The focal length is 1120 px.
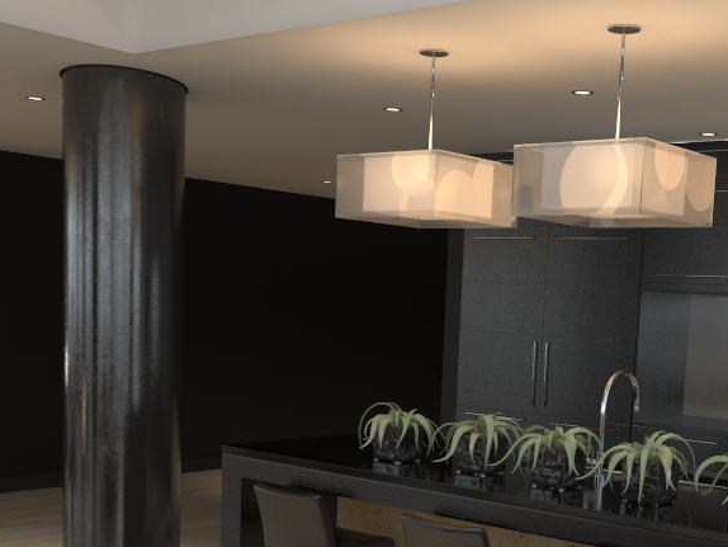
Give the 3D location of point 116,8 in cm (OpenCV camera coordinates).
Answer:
(-106, -112, 522)

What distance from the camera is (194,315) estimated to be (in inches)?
423

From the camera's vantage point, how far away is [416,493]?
403 cm

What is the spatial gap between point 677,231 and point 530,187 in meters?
2.94

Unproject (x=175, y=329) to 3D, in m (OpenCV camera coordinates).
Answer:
(-0.96, 0.29, 5.88)

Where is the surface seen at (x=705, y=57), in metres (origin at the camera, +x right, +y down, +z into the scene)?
(1.37, -0.86, 4.58)

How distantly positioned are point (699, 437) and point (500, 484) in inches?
119

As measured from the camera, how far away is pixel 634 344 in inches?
272

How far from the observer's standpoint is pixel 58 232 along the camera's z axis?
9.75m

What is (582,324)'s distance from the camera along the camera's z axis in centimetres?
718

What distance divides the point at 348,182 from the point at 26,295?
18.0 feet

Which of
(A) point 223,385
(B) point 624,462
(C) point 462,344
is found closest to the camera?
(B) point 624,462

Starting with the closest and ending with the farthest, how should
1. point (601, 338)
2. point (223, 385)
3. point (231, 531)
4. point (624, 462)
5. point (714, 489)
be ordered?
point (624, 462)
point (714, 489)
point (231, 531)
point (601, 338)
point (223, 385)

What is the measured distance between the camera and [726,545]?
3.19 metres

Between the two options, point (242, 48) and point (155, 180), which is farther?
point (155, 180)

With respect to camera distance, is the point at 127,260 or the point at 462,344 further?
the point at 462,344

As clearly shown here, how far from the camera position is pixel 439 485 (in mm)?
3963

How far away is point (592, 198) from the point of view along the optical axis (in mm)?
3934

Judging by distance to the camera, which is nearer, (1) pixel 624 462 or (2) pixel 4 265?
(1) pixel 624 462

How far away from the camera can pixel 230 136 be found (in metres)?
7.79

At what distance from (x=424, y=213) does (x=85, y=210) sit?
1932 mm

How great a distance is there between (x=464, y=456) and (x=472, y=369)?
3579 mm

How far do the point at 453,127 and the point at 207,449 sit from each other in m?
5.20
